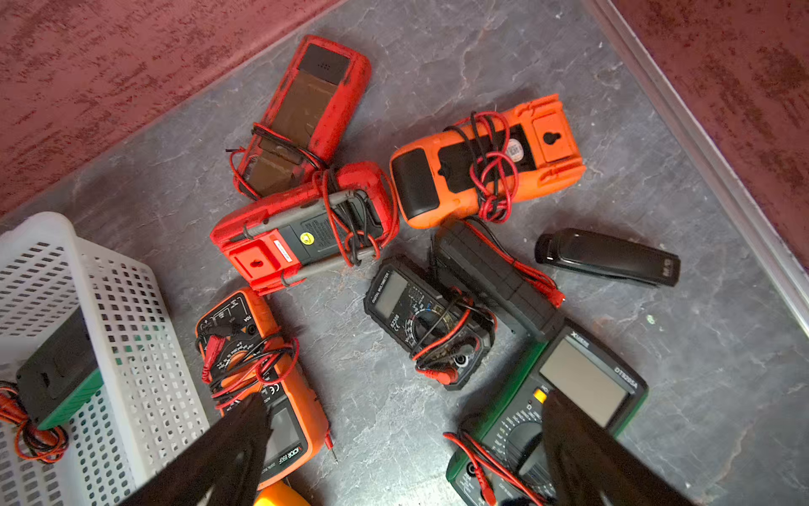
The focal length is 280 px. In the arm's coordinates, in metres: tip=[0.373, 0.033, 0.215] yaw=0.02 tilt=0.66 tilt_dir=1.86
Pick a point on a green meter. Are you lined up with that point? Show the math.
Green meter: at (581, 381)
Spot straight below the gripper: (437, 343)
Offset right in the image ≈ 0.117 m
Offset up in the image ≈ -0.029 m
Image right, in the arm's axes = (cos(yaw), sin(yaw)) = (cos(0.02), sin(0.02)) = (1.000, 0.020)
Image up, in the arm's axes = (-sin(yaw), cos(yaw)) = (-0.020, 1.000)
Move = offset right × image right + offset up × image up = 0.117 × (1.000, 0.020) + (-0.029) × (-0.020, 1.000) = (0.118, -0.027) m
Goal = tip + move = (0.373, 0.033) + (0.118, -0.027) = (0.491, 0.006) m
Distance to move = √(0.118² + (-0.027)²) = 0.121 m
Lined up (within 0.02 m)? 0.121 ≥ 0.02, so no
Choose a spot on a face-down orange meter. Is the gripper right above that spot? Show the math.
Face-down orange meter: at (486, 161)
Spot straight below the gripper: (437, 343)
Offset right in the image ≈ 0.045 m
Offset up in the image ≈ 0.144 m
Image right, in the arm's axes = (cos(yaw), sin(yaw)) = (cos(0.02), sin(0.02)) = (1.000, 0.020)
Image up, in the arm's axes = (-sin(yaw), cos(yaw)) = (-0.020, 1.000)
Move = offset right × image right + offset up × image up = 0.045 × (1.000, 0.020) + 0.144 × (-0.020, 1.000) = (0.042, 0.145) m
Goal = tip + move = (0.373, 0.033) + (0.042, 0.145) = (0.415, 0.178) m
Distance to move = √(0.042² + 0.145²) = 0.151 m
Lined up (within 0.02 m)? 0.151 ≥ 0.02, so no
